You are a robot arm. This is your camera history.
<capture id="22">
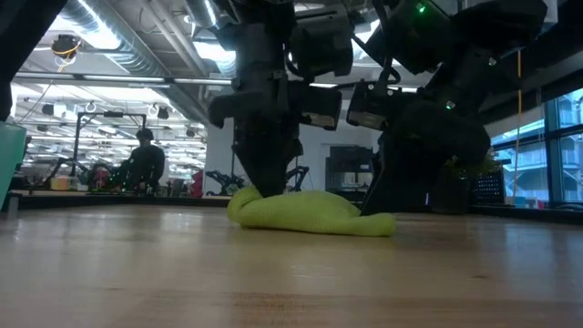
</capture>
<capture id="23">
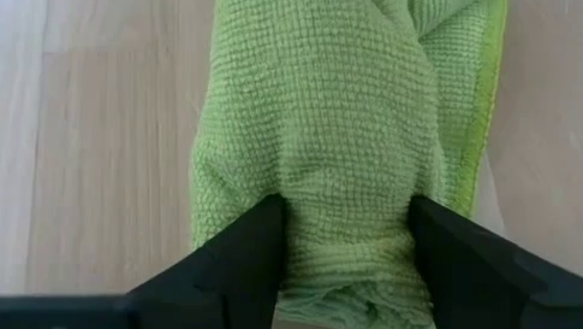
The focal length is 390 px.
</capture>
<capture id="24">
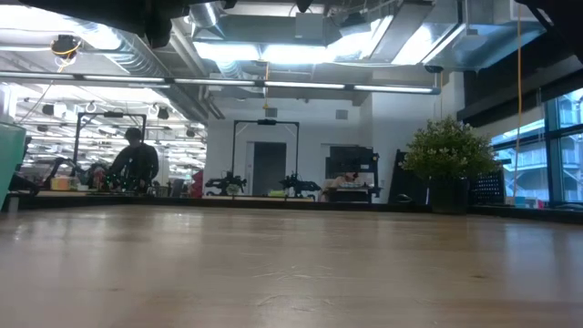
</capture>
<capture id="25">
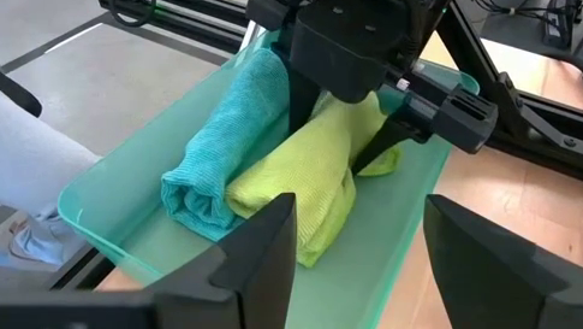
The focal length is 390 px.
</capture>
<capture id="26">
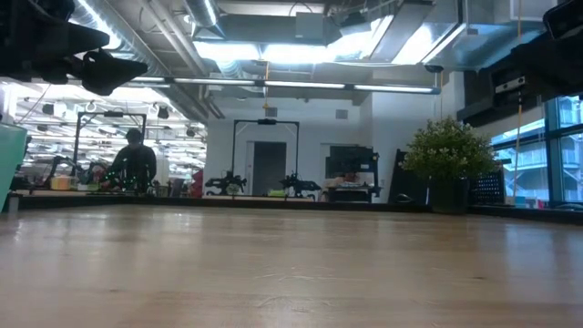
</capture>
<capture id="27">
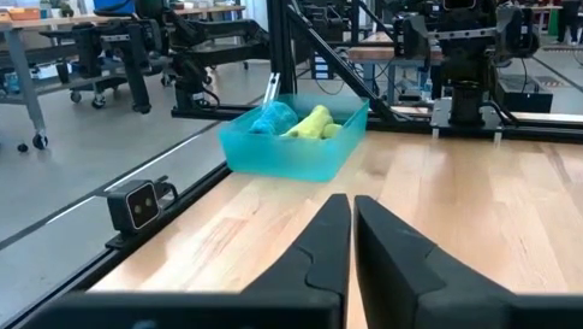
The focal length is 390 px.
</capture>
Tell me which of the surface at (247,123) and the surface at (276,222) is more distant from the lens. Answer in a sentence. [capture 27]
It's the surface at (247,123).
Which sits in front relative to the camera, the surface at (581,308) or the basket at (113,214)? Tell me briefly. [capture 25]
The surface at (581,308), by the look of it.
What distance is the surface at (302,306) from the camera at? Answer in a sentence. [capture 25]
The surface at (302,306) sits about 25.5cm away.
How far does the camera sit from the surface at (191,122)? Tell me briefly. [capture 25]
29.4cm from the camera.
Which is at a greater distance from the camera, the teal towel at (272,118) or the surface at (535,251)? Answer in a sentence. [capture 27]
The farther one is the teal towel at (272,118).
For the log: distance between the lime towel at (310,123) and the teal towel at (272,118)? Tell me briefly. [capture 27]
Roughly 7.0cm in a straight line.
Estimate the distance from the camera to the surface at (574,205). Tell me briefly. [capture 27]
Close to 46.0cm.
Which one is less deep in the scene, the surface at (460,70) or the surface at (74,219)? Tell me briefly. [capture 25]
Closer: the surface at (74,219)
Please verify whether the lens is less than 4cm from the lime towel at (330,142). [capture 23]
no
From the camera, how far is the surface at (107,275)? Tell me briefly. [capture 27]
41.5cm, roughly.
